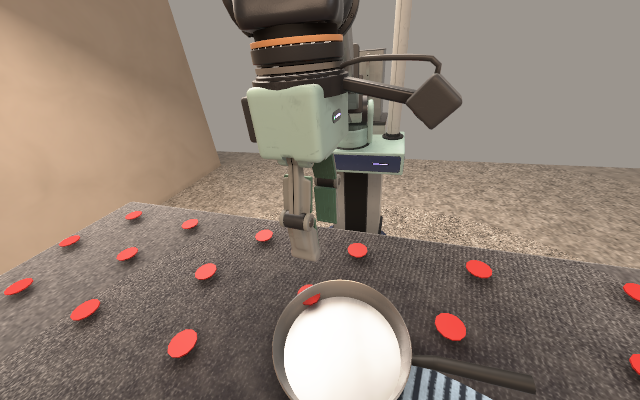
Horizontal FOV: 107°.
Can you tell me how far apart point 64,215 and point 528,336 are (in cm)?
259.4

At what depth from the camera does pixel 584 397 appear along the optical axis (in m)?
0.356

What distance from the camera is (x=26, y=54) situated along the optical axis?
1.480 m

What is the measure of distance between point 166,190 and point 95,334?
2.310 metres

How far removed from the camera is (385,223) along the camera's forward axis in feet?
6.186

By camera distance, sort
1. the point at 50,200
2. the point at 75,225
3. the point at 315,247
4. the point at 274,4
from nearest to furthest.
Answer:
the point at 274,4 → the point at 315,247 → the point at 50,200 → the point at 75,225

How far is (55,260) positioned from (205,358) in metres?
0.658

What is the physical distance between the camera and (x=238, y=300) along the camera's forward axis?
548 mm

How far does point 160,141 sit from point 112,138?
1.400 ft

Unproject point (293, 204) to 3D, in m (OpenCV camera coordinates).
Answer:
(-0.021, 0.004, 0.187)

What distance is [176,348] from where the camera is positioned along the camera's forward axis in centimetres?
44.3

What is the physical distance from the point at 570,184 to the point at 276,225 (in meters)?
2.796

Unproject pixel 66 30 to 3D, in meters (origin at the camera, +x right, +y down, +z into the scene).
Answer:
(-1.761, -1.177, 1.643)

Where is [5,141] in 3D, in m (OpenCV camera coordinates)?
(-1.906, -0.355, 1.434)

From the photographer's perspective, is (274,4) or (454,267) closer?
(274,4)

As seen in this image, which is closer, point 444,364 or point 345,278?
point 444,364

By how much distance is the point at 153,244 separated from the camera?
74.7cm

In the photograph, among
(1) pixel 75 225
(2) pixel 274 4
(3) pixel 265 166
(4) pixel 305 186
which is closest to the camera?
(2) pixel 274 4

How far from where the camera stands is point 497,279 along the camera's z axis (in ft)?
1.777

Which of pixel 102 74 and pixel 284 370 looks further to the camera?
pixel 102 74

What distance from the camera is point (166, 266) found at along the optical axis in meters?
0.660

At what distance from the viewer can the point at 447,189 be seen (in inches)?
88.43

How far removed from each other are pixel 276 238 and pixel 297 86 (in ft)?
2.043
